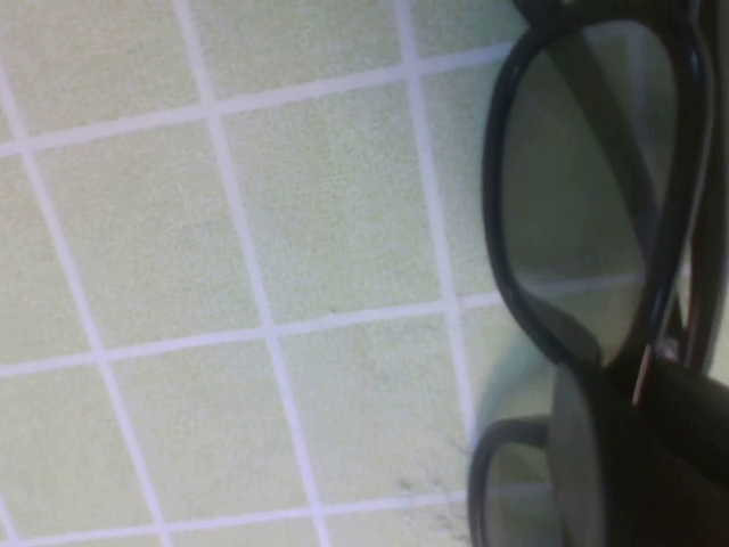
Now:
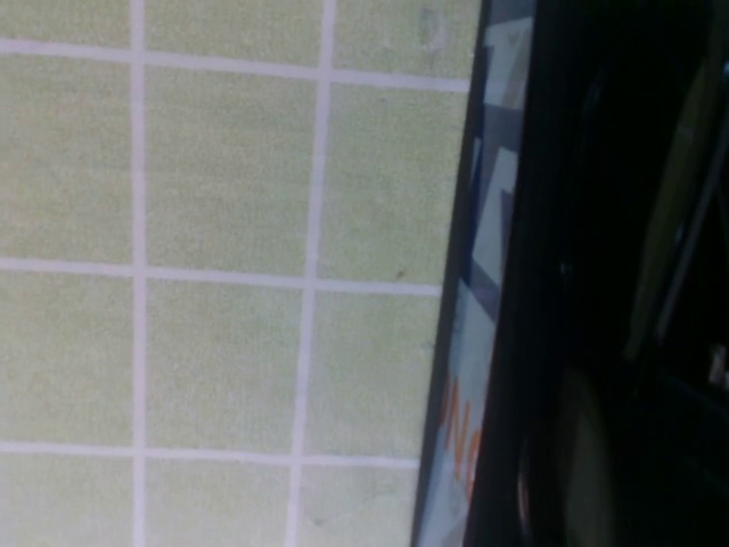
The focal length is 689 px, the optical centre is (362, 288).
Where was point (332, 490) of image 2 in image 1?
out of view
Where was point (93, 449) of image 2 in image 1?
out of view
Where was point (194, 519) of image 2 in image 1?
out of view
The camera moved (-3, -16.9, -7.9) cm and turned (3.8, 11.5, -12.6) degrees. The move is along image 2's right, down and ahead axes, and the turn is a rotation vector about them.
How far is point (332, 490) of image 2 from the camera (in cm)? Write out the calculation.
Same point in image 1: out of view, so can't triangulate
Depth by eye ≈ 18.1 cm
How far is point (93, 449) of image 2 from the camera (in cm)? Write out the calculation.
Same point in image 1: out of view, so can't triangulate
Depth by eye ≈ 17.4 cm
